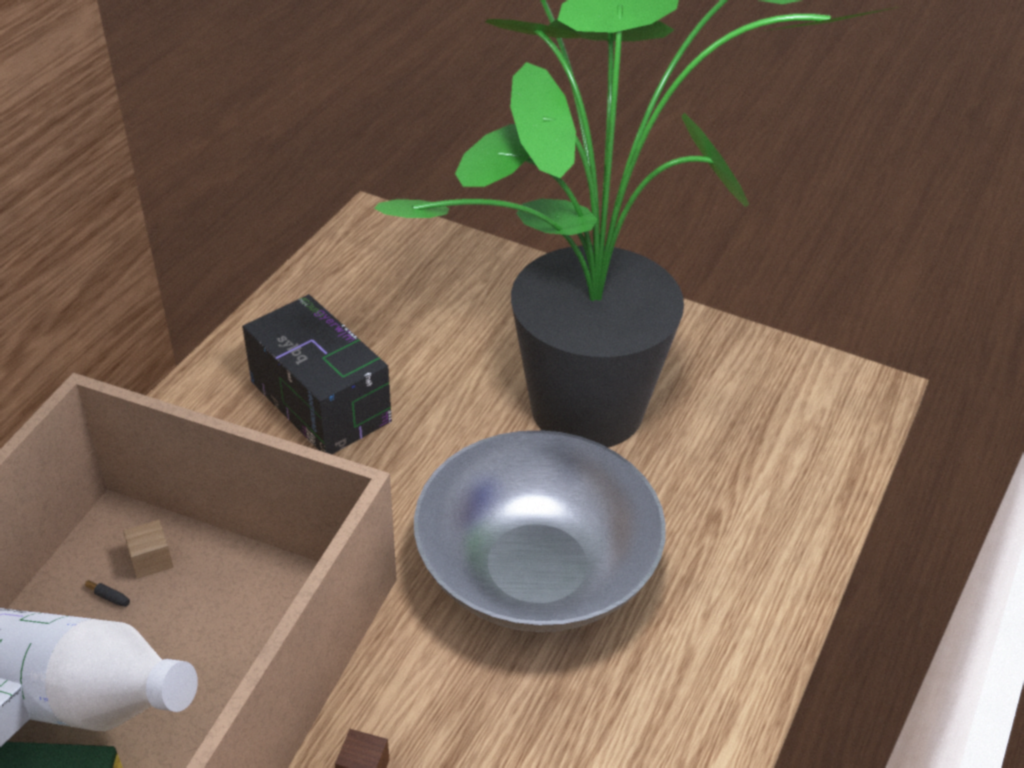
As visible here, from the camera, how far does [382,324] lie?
3.872ft

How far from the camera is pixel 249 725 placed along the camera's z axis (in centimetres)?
76.9

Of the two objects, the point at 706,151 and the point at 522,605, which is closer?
the point at 706,151

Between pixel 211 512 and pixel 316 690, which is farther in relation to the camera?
pixel 211 512

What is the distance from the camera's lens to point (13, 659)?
80.2 cm

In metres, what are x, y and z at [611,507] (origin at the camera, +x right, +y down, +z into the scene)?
(0.078, 0.096, 0.998)

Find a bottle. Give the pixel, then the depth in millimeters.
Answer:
(88, 670), 776 millimeters

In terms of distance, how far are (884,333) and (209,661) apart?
2.00m

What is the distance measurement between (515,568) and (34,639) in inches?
13.70

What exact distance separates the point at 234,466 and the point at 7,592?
18.9 centimetres

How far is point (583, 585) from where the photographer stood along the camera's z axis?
96.4 centimetres

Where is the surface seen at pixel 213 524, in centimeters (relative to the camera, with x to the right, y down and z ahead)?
(-23.3, 11.0, 99.8)

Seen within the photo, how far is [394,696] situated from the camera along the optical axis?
89.6 centimetres

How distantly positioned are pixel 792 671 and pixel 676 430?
0.25 m

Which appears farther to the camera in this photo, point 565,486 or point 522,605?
point 565,486

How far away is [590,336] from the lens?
987mm

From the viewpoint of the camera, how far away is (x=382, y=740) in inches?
33.10

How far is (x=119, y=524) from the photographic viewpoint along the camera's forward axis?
998 mm

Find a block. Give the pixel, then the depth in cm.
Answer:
(148, 549), 94.6 cm
